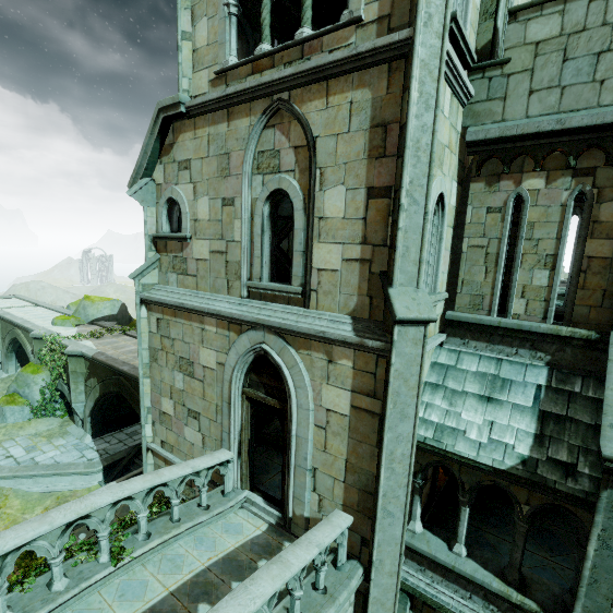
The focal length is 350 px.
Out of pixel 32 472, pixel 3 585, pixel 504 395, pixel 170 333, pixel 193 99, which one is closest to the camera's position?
pixel 3 585

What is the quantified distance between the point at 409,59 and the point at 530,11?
3.05m

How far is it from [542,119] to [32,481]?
2298 cm

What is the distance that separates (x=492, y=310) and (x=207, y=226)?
657 cm

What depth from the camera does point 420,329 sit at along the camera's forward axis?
5427 mm

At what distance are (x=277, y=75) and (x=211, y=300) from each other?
4789 mm

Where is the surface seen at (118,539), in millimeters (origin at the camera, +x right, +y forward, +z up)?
(-3362, 6165, -4172)

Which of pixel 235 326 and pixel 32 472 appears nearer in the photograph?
pixel 235 326

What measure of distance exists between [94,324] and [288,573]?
2560 centimetres

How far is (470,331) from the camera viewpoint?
24.3 feet

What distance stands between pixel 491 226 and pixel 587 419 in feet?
12.7

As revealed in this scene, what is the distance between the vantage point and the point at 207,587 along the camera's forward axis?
5812mm

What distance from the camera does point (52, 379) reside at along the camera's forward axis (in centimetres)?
2093

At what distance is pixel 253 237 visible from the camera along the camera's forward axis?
25.0 feet

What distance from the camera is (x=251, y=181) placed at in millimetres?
7492

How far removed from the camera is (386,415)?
555cm

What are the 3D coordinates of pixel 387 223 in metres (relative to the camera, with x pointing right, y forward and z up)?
(1.33, 5.71, 1.35)

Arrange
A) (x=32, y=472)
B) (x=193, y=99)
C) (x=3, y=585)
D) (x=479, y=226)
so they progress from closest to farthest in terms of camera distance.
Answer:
(x=3, y=585)
(x=479, y=226)
(x=193, y=99)
(x=32, y=472)

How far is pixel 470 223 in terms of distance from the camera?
23.8ft

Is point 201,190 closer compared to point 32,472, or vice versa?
point 201,190

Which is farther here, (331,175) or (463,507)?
(463,507)

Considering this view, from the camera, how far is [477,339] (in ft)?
24.0

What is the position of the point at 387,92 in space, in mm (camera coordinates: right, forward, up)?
(1265, 5509, 3318)
